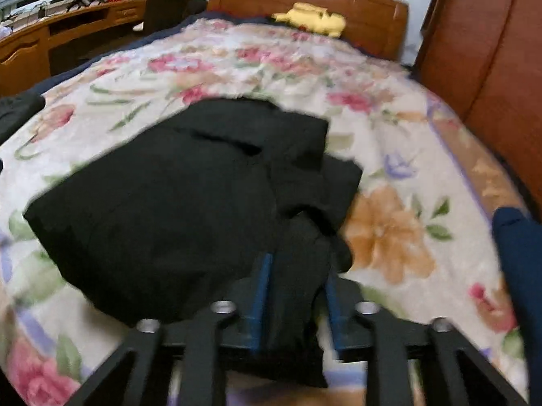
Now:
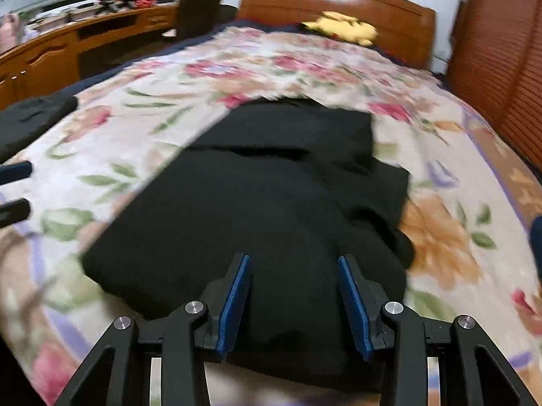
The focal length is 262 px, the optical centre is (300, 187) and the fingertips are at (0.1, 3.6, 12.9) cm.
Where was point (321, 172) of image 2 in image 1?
[267, 170]
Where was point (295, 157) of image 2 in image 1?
[243, 154]
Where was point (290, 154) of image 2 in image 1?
[238, 151]
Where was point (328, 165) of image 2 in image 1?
[275, 162]
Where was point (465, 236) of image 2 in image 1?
[418, 228]
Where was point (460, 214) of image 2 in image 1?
[415, 206]
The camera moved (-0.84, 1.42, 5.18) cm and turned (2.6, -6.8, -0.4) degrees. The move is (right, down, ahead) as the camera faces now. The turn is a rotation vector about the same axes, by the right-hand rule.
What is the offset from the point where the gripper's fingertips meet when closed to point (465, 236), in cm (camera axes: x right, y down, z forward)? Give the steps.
In image 1: (418, 228)
Lens distortion: too large to triangulate
Depth by eye ≈ 25.8 cm
Right of the camera ≈ 19.3 cm
Down from the camera ≈ 5.7 cm
From the fingertips = (right, down, depth) − fingertips = (19.3, 5.7, 25.8) − (0.1, 3.6, 12.9) = (19.2, 2.1, 12.9) cm
Is that point where the fingertips would close? no
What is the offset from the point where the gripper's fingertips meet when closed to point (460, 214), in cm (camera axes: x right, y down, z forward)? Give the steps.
In image 1: (415, 206)
Lens distortion: too large to triangulate
Depth by eye ≈ 28.6 cm
Right of the camera ≈ 20.4 cm
Down from the camera ≈ 3.4 cm
From the fingertips = (right, down, depth) − fingertips = (20.4, 3.4, 28.6) − (0.1, 3.6, 12.9) = (20.3, -0.2, 15.7) cm
Is that point where the fingertips would close? no
